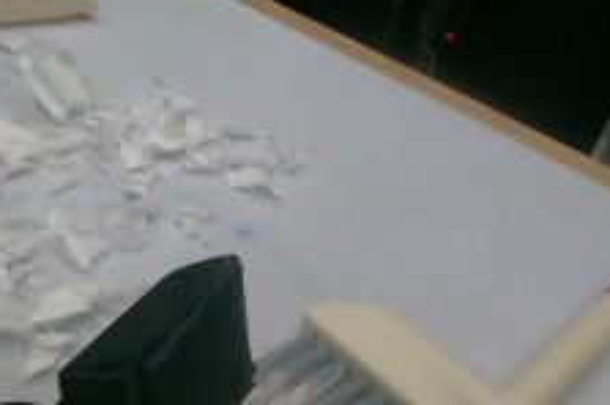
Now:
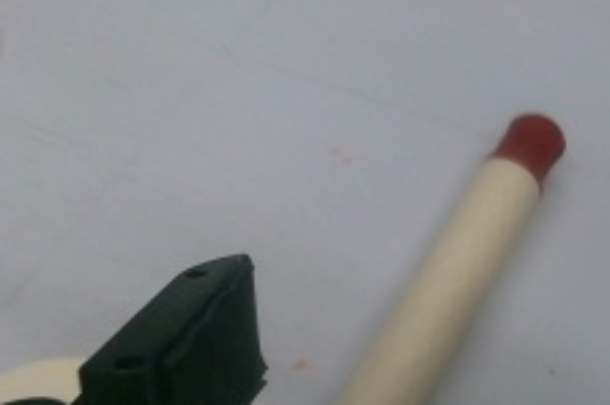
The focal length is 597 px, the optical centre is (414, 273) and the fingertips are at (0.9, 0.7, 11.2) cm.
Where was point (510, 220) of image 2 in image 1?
out of view
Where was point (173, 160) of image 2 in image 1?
[403, 245]
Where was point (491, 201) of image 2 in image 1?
[604, 313]
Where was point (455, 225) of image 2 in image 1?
[580, 320]
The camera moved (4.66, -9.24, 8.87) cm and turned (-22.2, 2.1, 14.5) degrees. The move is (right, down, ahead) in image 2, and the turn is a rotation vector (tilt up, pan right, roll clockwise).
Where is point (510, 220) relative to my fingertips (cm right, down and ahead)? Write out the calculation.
In image 1: out of view, so can't triangulate
Estimated depth ≈ 19.9 cm
Right of the camera = (x - centre x) × depth / focal length = (510 - 414) × 19.9 / 597 = 3.2 cm
Down from the camera = (y - centre y) × depth / focal length = (220 - 273) × 19.9 / 597 = -1.8 cm
Offset = (right, down, depth) - fingertips = (3.2, -1.8, 19.9) - (0.9, 0.7, 11.2) = (2.3, -2.5, 8.7) cm
Between the fingers? no
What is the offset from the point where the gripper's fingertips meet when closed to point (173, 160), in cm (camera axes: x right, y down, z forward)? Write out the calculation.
In image 1: (403, 245)
Lens distortion: small
Corrected for the turn = (403, 245) rotated by (22.2, -2.1, -14.5) degrees = (340, 6)
Shift in x = 340 - 173 = 167 px
Pixels from centre = 340 - 414 = -74 px
Depth = (focal length × move right - pixels from centre × move ahead) / shift = (597 × 4.66 - (-74) × 8.87) / 167 = (2782.02 - (-656.38)) / 167 = 3438.4 / 167 = 20.6 cm
Right of the camera = (x - centre x) × depth / focal length = (173 - 414) × 20.6 / 597 = -8.3 cm
Down from the camera = (y - centre y) × depth / focal length = (160 - 273) × 20.6 / 597 = -3.9 cm
Offset = (right, down, depth) - fingertips = (-8.3, -3.9, 20.6) - (0.9, 0.7, 11.2) = (-9.2, -4.6, 9.4) cm
Between the fingers? no
